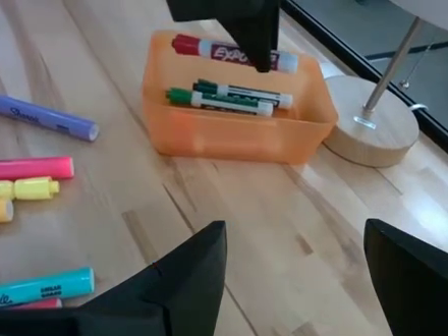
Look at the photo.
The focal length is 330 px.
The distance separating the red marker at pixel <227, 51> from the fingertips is 23 centimetres.
